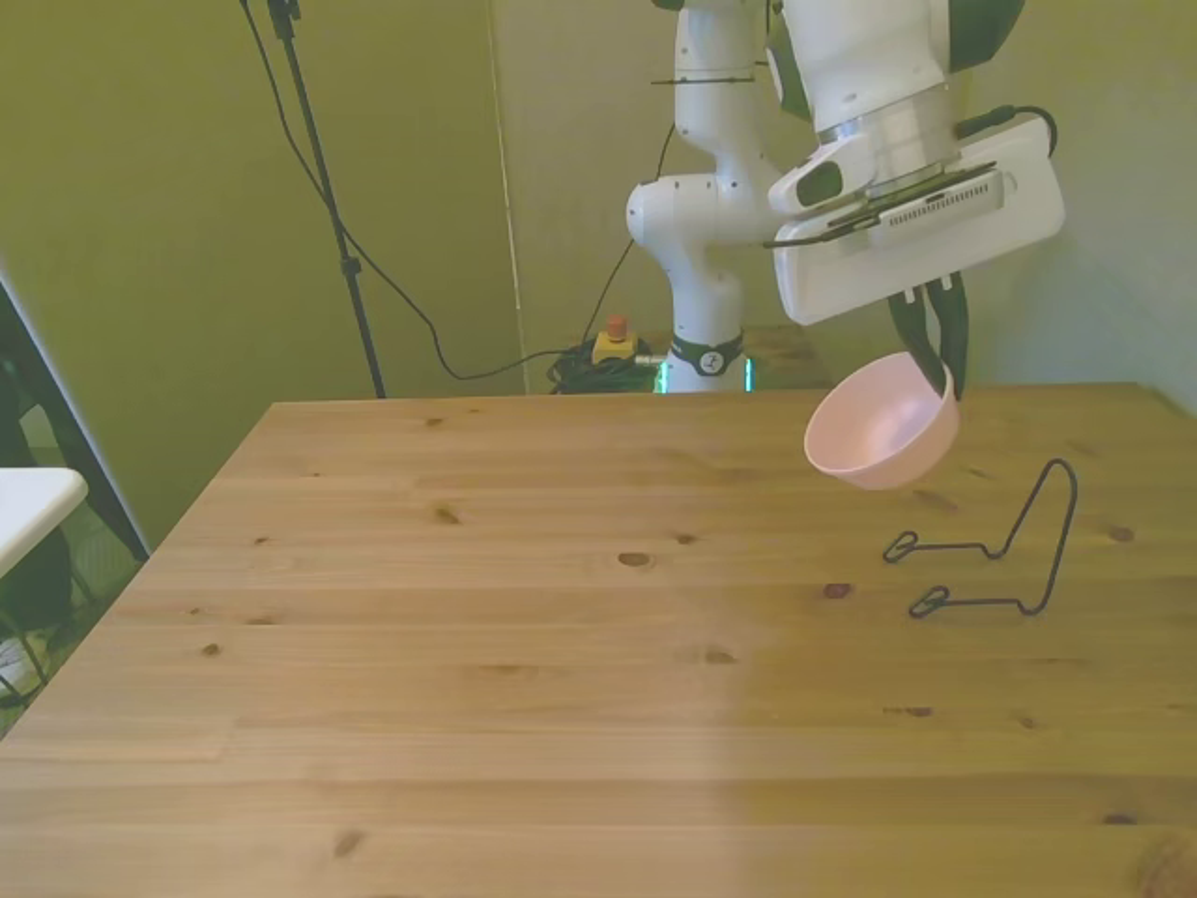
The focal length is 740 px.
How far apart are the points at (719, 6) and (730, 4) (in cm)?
1.3
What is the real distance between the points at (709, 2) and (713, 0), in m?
0.005
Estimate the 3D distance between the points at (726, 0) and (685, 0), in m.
0.05
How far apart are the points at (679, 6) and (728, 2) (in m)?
0.06
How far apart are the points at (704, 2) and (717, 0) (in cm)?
1.5
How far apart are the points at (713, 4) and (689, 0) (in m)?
0.03
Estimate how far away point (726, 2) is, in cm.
86.8
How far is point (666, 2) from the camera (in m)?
0.87
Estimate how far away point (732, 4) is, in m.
0.87
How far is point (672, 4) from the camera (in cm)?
86.9
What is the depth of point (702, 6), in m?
0.88
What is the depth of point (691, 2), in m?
0.87
